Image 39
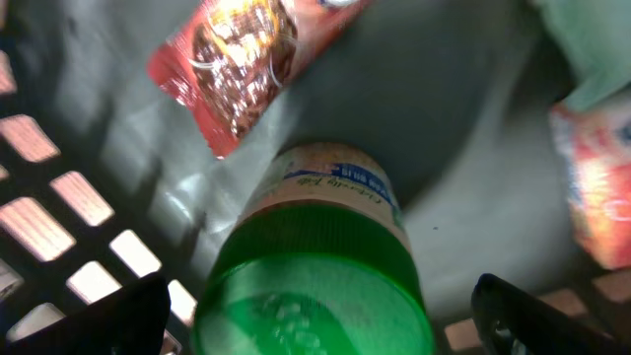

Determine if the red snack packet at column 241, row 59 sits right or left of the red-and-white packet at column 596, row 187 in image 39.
left
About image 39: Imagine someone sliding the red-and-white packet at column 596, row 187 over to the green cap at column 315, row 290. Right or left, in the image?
left
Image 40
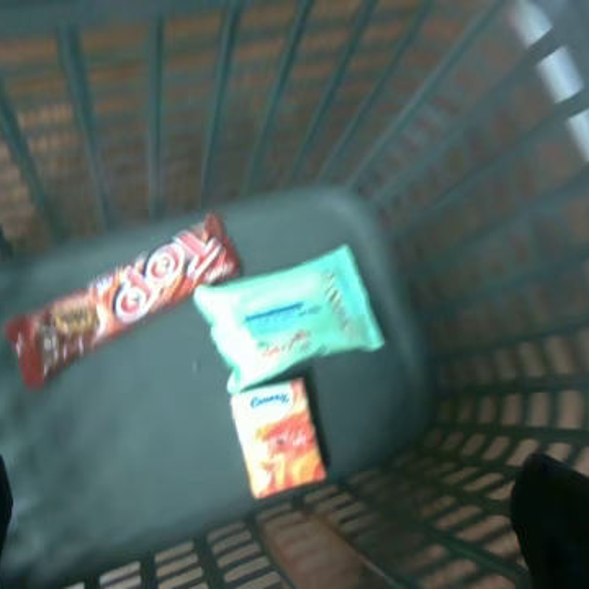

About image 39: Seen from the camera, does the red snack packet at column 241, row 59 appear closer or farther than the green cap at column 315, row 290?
farther
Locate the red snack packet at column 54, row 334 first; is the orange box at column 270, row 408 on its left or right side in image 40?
right
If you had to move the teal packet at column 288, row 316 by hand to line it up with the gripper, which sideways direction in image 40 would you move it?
left
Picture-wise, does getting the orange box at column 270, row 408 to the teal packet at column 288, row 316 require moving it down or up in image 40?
up
